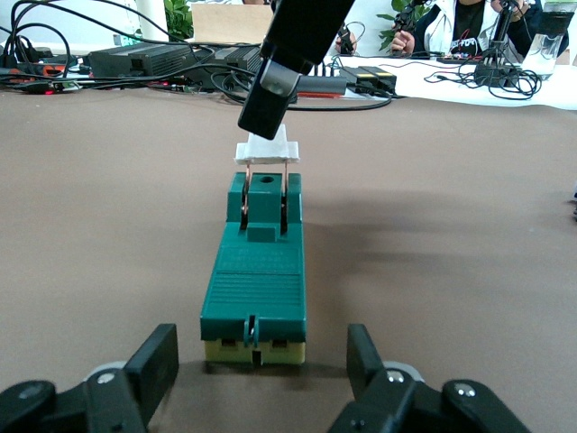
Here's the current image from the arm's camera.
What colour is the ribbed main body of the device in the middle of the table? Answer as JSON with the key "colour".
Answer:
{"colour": "green"}
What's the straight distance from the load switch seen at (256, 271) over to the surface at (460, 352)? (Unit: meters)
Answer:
Around 0.102 metres
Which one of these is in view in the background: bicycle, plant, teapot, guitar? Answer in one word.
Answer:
Plant
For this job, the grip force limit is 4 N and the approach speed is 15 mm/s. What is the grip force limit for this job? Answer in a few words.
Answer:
4 N
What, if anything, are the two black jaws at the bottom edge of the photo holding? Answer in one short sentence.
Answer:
They are not holding anything.
